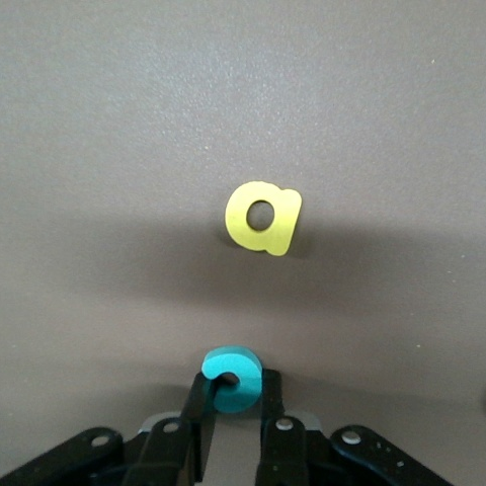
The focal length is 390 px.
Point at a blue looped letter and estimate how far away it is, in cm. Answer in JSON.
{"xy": [236, 359], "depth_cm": 14.8}
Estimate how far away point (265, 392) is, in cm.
14.2
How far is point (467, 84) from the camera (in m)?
0.137
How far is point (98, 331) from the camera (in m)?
0.153
